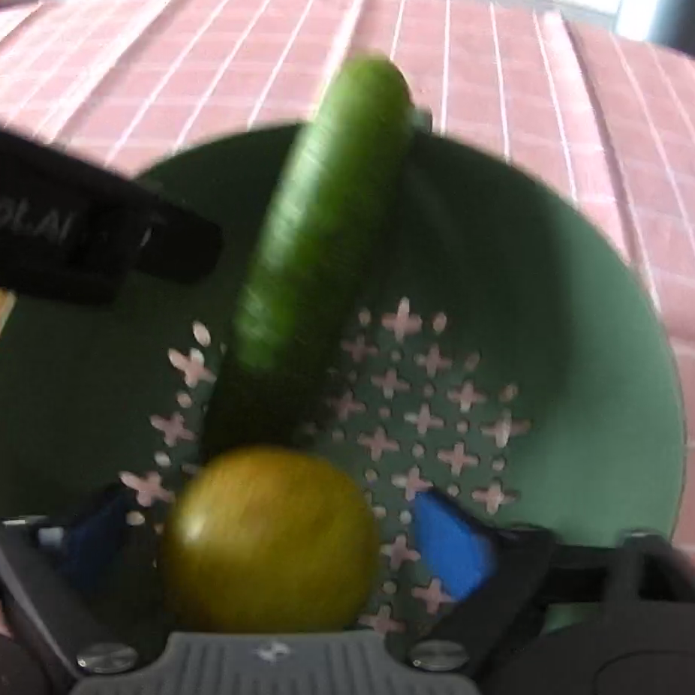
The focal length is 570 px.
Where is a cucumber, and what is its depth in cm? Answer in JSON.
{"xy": [335, 196], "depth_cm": 14.3}
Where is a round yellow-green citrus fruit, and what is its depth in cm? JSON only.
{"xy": [272, 538], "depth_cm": 10.9}
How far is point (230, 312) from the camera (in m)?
0.227
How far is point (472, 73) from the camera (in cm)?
32.8
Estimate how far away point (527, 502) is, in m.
0.179
